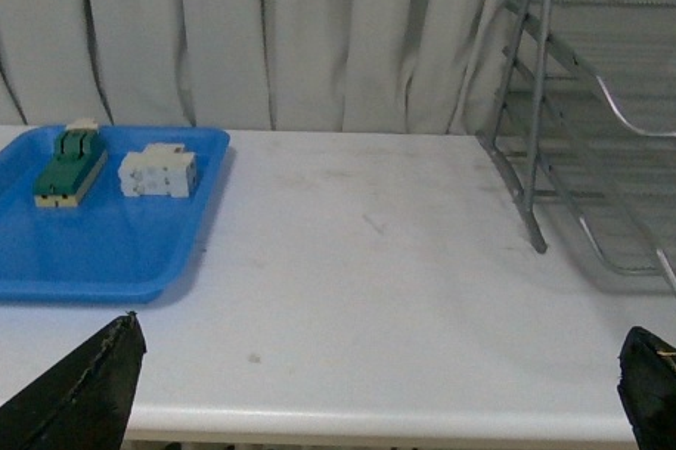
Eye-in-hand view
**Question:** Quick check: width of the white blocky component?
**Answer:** About 0.083 m.

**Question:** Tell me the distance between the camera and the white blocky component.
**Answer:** About 0.637 m.

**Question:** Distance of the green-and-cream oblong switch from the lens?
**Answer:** About 0.651 m.

